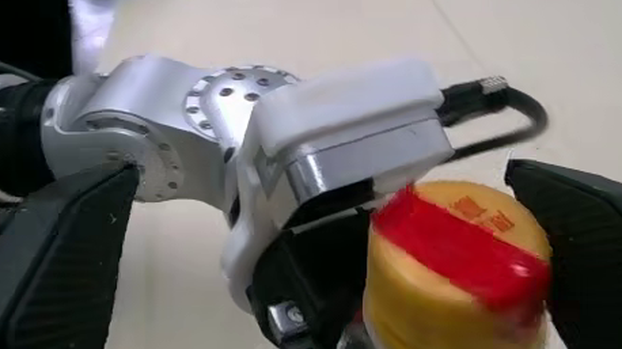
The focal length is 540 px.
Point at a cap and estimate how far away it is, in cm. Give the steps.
Pixel: (458, 274)
Endpoints: (367, 276), (546, 290)
Apparent size = √((546 - 367)² + (290 - 276)²) = 180 px
Physical size ≈ 2.7 cm
Depth = focal length · physical size / apparent size = 540 · 2.7 / 180 = 8.1 cm
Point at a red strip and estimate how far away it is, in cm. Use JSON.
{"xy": [488, 268], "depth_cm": 8.3}
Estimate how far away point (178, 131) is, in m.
0.225
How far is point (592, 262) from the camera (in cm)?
7.6
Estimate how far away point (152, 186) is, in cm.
24.6
